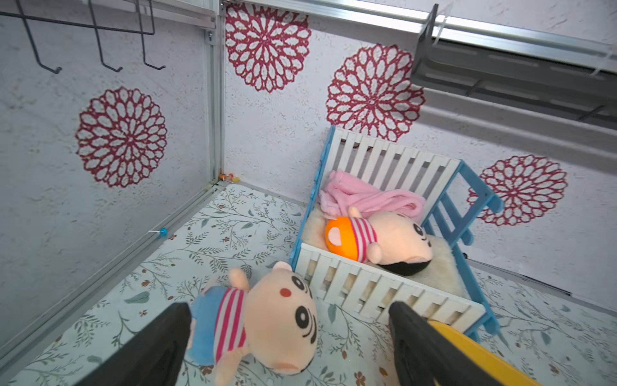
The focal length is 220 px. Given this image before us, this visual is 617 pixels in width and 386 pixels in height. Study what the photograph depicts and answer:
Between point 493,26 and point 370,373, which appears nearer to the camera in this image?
point 370,373

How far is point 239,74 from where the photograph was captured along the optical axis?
0.537m

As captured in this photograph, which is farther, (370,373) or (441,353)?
(370,373)

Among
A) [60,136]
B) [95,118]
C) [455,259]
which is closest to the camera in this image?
[60,136]

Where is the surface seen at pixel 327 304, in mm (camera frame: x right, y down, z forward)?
(56, 185, 377)

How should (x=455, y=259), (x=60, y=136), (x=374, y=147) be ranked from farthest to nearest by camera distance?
1. (x=374, y=147)
2. (x=455, y=259)
3. (x=60, y=136)

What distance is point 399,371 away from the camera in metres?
0.087

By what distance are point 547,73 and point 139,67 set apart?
2.044ft

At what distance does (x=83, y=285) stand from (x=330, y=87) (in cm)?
59.4

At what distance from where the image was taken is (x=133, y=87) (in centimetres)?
36.9

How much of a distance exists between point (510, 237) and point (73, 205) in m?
0.892

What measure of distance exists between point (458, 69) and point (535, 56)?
13.8cm

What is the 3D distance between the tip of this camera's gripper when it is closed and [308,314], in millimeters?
185

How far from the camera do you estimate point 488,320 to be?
0.983ft

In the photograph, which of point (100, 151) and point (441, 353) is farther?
point (100, 151)

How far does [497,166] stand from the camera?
1.545 feet

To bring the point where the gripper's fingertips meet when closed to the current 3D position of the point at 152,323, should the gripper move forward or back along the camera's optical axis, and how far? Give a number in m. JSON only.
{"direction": "back", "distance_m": 0.017}

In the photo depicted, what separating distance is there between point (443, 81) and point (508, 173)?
292 millimetres

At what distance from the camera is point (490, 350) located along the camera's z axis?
36.2cm

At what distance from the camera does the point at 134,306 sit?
32.6 cm

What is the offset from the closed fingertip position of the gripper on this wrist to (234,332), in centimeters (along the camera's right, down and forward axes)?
(-7.1, 10.5, 16.0)

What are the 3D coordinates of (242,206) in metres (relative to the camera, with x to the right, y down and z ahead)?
(-0.136, 0.038, 0.557)

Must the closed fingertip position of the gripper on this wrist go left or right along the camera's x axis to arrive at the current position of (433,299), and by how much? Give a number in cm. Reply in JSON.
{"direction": "right", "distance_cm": 19.9}

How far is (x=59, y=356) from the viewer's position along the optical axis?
0.263 meters

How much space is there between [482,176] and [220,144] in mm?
656

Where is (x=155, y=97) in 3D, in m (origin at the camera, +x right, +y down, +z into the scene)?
(-0.266, -0.167, 0.414)

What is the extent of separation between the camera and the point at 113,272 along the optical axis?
391 millimetres
